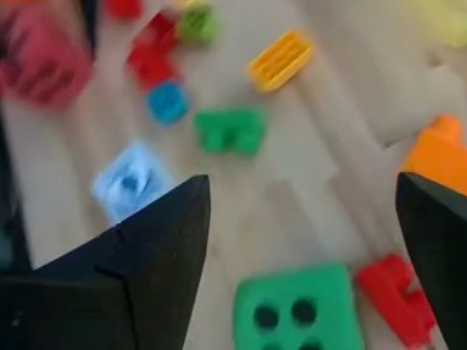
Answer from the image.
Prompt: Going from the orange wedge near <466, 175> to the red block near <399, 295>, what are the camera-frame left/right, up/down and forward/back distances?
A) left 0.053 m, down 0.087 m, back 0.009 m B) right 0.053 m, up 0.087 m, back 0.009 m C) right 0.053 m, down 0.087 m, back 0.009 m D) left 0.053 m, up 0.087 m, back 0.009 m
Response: A) left 0.053 m, down 0.087 m, back 0.009 m

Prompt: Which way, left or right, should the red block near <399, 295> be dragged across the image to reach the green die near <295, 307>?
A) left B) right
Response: A) left

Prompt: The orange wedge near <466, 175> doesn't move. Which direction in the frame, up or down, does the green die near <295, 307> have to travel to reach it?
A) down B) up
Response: B) up

